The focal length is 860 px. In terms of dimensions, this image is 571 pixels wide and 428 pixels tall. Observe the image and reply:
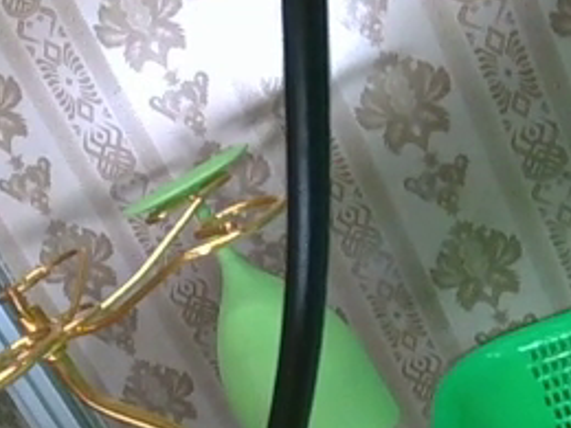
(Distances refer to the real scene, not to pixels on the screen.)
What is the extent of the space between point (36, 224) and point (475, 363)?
358mm

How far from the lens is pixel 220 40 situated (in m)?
0.622

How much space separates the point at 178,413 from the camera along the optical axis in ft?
2.345

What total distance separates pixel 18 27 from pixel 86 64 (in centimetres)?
5.6

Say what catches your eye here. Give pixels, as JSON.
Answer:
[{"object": "held black cable", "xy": [295, 235]}]

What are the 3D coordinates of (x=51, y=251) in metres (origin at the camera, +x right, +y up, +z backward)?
(-0.189, -0.030, -0.682)

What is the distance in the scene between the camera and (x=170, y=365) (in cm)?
70.3

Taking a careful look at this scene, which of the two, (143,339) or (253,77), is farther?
(143,339)

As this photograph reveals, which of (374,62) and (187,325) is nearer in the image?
(374,62)

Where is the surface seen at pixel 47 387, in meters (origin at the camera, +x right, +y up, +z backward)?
(-0.196, -0.142, -0.683)

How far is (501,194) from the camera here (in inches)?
24.94

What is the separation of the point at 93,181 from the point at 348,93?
204mm

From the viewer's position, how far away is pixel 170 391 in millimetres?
710

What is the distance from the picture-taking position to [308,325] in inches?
2.80

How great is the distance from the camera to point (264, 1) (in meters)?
0.611

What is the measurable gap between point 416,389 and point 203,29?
322mm

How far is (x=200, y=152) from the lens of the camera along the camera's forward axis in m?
0.648
